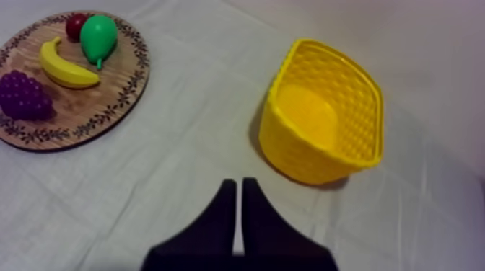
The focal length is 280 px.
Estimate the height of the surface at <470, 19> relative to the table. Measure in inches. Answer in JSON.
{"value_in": 11.2}
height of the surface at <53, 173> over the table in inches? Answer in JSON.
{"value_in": 0.0}
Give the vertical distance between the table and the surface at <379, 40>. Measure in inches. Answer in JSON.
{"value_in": 4.1}
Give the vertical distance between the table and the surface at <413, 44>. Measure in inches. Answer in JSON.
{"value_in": 5.8}
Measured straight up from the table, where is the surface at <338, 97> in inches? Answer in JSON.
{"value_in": 1.2}
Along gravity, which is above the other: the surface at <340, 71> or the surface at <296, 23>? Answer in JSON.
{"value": "surface at <340, 71>"}
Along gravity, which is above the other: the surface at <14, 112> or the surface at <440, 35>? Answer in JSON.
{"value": "surface at <440, 35>"}
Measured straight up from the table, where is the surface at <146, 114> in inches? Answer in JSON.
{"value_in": 0.0}
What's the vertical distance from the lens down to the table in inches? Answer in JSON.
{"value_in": 13.6}
